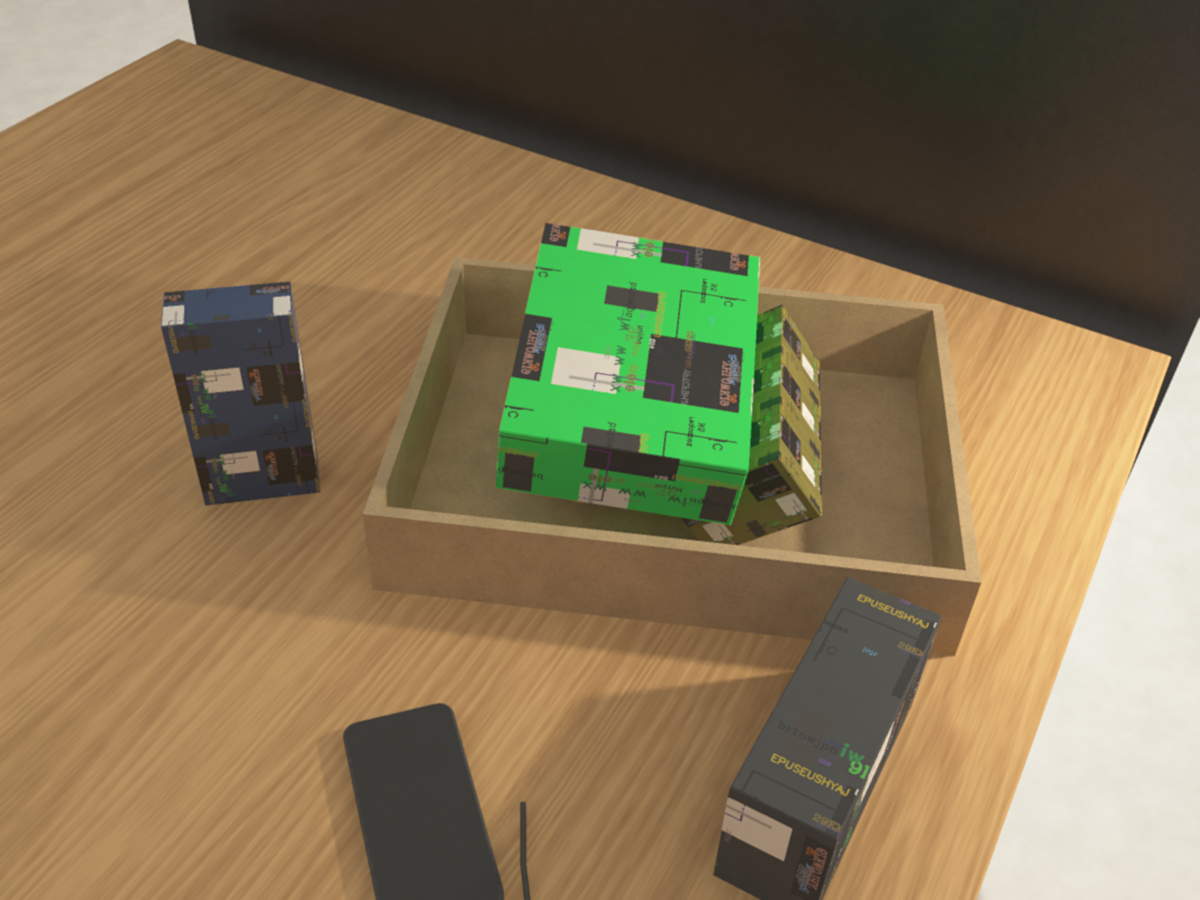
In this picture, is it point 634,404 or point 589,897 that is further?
point 634,404

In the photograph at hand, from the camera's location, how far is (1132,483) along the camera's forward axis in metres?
2.32

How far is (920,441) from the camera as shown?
3.319 ft

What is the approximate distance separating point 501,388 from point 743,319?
0.754 feet

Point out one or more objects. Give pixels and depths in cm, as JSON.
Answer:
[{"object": "box", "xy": [633, 376], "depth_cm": 86.3}]

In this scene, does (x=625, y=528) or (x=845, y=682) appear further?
(x=625, y=528)

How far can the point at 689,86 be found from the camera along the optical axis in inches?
48.52

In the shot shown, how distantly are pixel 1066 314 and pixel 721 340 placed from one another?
1.480ft

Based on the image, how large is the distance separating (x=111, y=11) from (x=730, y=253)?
3.23m

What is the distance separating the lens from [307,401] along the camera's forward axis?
91.0 centimetres

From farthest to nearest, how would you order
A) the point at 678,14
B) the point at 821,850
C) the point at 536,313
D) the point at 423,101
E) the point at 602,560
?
the point at 423,101
the point at 678,14
the point at 536,313
the point at 602,560
the point at 821,850

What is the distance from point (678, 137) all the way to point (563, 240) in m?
0.38

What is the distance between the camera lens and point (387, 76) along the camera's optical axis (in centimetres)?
141.5

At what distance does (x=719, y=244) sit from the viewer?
121.3 centimetres

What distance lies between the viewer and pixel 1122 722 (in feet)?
6.32

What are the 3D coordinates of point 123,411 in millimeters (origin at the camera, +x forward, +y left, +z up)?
(1008, 378, 31)

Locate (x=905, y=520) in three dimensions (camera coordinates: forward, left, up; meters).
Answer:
(0.946, -0.227, -0.052)

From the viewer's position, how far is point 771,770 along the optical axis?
679 mm
